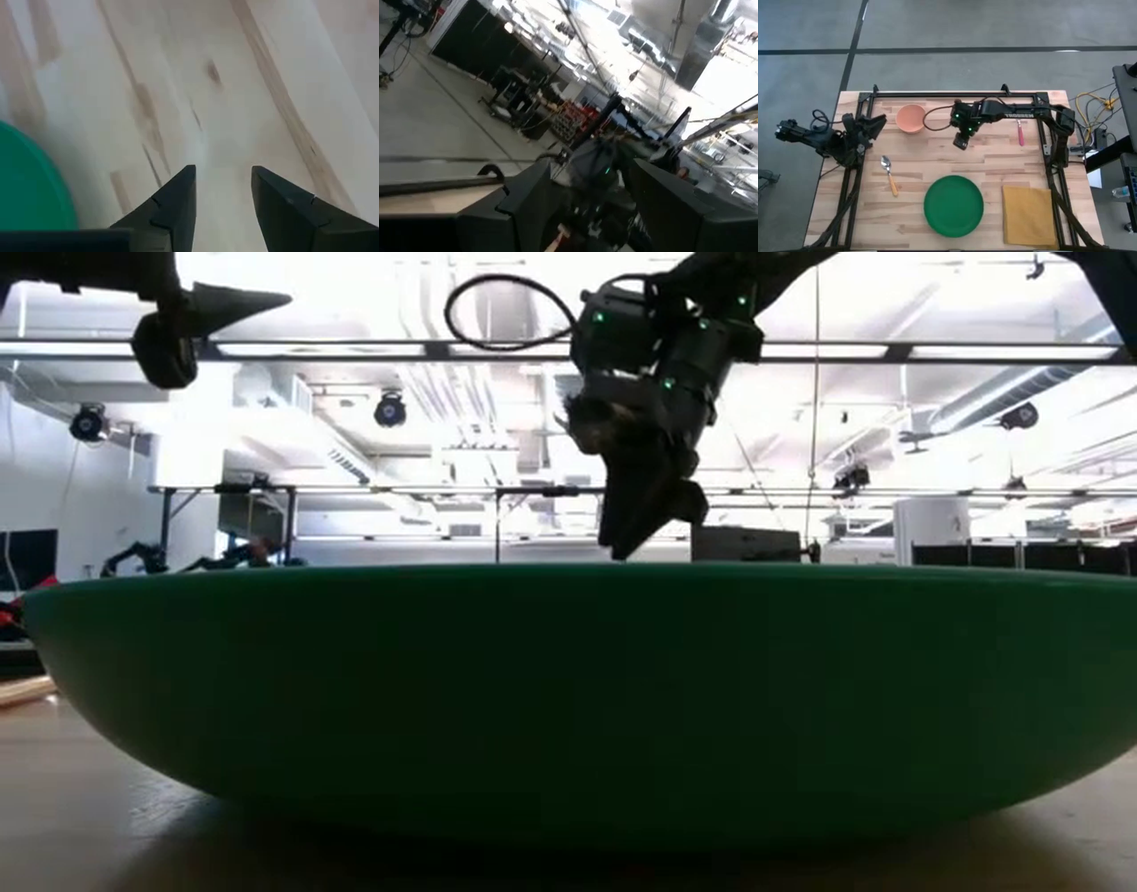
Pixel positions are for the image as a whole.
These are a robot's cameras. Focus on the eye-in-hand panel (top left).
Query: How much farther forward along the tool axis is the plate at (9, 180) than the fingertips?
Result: That'd be 0.128 meters.
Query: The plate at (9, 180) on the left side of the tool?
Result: Yes.
